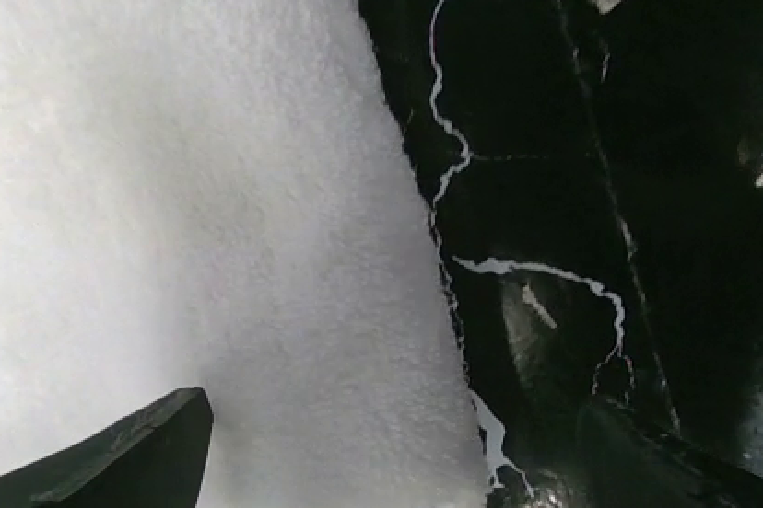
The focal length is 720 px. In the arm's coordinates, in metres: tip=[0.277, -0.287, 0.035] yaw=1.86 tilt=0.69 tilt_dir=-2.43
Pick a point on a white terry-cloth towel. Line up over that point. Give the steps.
White terry-cloth towel: pixel (111, 175)
Where the gripper would land: (407, 403)
Gap right in the picture ≈ -0.067 m
Gap up in the picture ≈ 0.047 m
Picture right, in the arm's axes = (cos(yaw), sin(yaw)) = (cos(1.86), sin(1.86)) = (-0.285, 0.958)
Picture up, in the arm's axes = (-sin(yaw), cos(yaw)) = (-0.958, -0.285)
Move = gap right · picture right + gap up · picture up = -0.067 · (-0.285, 0.958) + 0.047 · (-0.958, -0.285) = (-0.026, -0.078) m
Goal = tip + move = (0.277, -0.287) + (-0.026, -0.078) = (0.251, -0.365) m
Length of the move = √((-0.026)² + (-0.078)²) = 0.082 m
Lined up already (within 0.02 m)? 0.082 ≥ 0.02, so no
